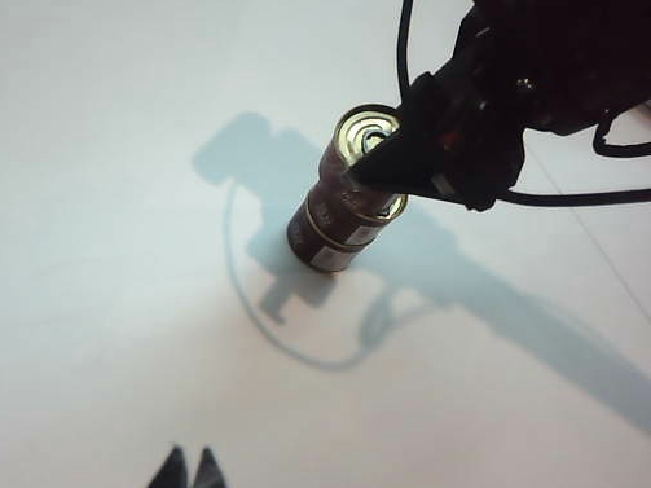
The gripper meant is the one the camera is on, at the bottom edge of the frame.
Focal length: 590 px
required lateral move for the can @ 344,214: Right
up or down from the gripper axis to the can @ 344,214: Down
